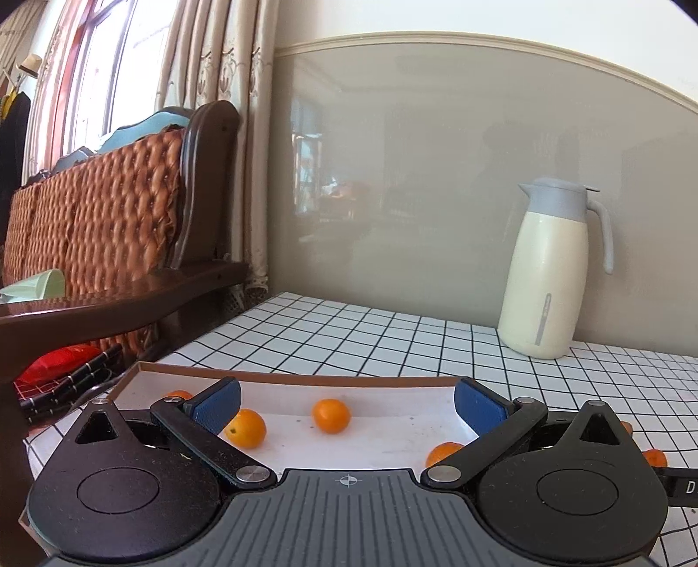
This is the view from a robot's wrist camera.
| depth margin the grey lid at (x=556, y=200) over the shallow brown-rimmed white box at (x=305, y=378) (cm) | 9.1 |
| depth of the spot at (x=546, y=417) (cm) | 8.1 |
| deeper of the spot at (x=538, y=311) and the spot at (x=279, y=85) | spot at (x=279, y=85) |
| sensor-to-spot at (x=561, y=116) distance (cm) | 43.0 |
| distance from camera to the spot at (x=74, y=246) (cm) | 63.3 |
